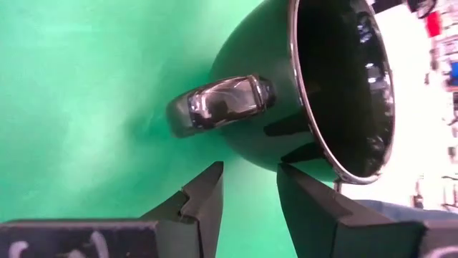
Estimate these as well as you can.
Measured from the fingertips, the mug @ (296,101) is 4.0 cm away.
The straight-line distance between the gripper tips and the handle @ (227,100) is 3.8 cm.
